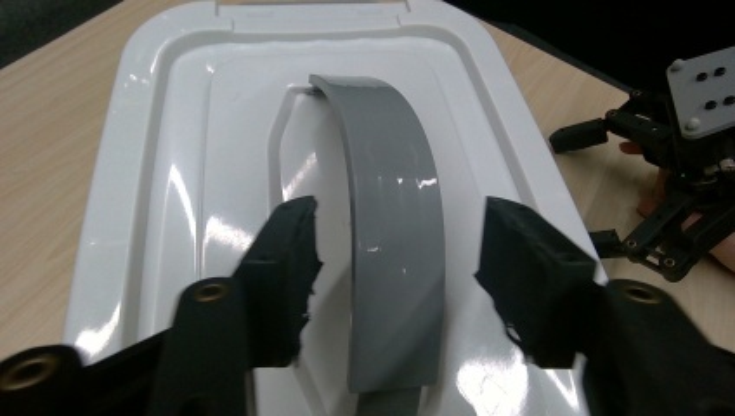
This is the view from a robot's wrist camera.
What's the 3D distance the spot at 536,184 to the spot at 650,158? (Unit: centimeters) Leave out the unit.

19.6

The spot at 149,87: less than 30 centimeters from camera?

yep

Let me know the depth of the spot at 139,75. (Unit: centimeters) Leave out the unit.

16.4

